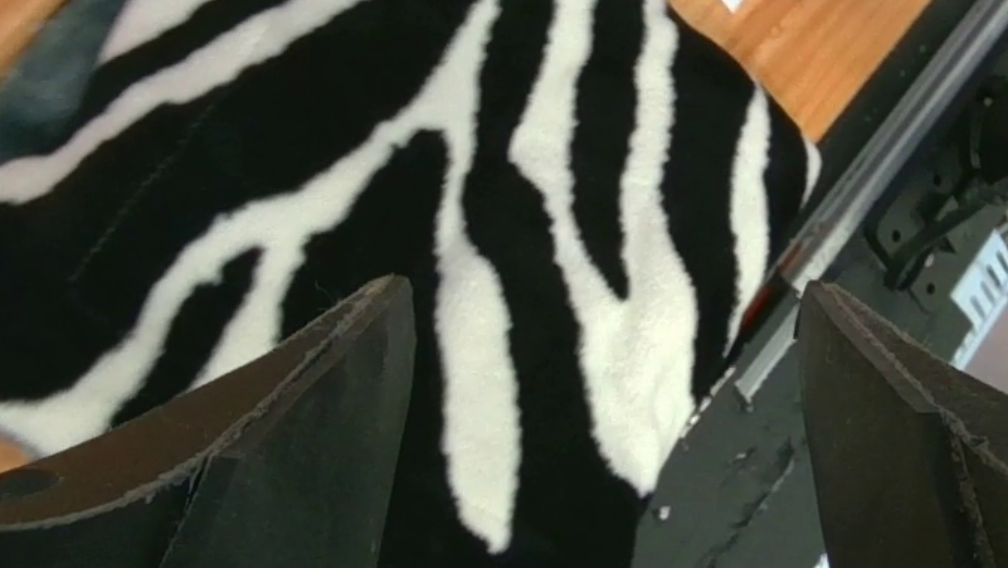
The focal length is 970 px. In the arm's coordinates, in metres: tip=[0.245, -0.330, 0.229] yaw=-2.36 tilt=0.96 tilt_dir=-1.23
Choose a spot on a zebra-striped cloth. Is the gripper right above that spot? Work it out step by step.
Zebra-striped cloth: at (406, 93)
Spot straight below the gripper: (320, 230)
Error right in the image ~ 0.026 m
Error up in the image ~ 0.042 m
Image right, in the arm's axes = (cos(yaw), sin(yaw)) = (cos(-2.36), sin(-2.36)) = (-0.710, -0.704)
Image up, in the arm's axes = (-sin(yaw), cos(yaw)) = (0.704, -0.710)
Move = error right * image right + error up * image up = 0.026 * (-0.710, -0.704) + 0.042 * (0.704, -0.710) = (0.011, -0.048) m
Target = tip + move = (0.245, -0.330) + (0.011, -0.048) = (0.256, -0.378) m
Length of the move = sqrt(0.011**2 + (-0.048)**2) = 0.049 m
Lined up (within 0.02 m)? 0.049 >= 0.02, so no
